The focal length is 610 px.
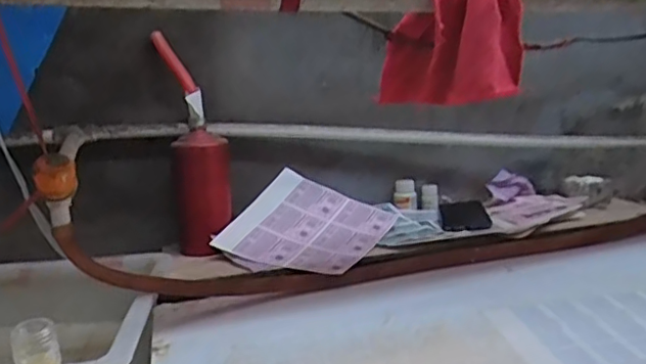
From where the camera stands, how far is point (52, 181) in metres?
0.62

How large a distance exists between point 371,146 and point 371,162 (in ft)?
0.11

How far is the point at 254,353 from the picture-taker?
648mm

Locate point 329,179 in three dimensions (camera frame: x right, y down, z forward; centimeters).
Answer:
(1.2, -0.4, 107.1)

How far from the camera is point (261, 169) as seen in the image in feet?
3.35

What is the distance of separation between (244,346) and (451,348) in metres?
0.22

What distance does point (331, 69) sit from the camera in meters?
1.01

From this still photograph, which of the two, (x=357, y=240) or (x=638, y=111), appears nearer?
(x=357, y=240)

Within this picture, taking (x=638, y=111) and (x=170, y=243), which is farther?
(x=638, y=111)

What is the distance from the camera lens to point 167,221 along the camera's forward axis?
984 millimetres

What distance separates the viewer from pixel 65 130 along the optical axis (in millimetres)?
919

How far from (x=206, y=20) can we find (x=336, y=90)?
0.25 metres

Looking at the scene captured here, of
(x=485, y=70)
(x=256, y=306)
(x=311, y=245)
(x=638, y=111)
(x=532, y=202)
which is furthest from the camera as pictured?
(x=638, y=111)

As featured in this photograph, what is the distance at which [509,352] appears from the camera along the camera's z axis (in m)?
0.65

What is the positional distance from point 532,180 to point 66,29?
0.87 meters

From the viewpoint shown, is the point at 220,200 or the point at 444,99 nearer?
the point at 444,99

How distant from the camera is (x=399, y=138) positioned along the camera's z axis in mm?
1052

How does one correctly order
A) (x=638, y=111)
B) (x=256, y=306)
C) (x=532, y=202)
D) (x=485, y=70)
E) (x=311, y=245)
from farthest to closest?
(x=638, y=111)
(x=532, y=202)
(x=311, y=245)
(x=256, y=306)
(x=485, y=70)

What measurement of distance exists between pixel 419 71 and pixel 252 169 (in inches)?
15.80

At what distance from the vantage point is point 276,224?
3.115 ft

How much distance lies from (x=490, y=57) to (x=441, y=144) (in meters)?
0.45

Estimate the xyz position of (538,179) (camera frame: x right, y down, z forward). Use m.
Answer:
(0.427, -0.005, 1.216)

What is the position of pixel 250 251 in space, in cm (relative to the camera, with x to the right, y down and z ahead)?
(-10.5, 10.0, 89.1)
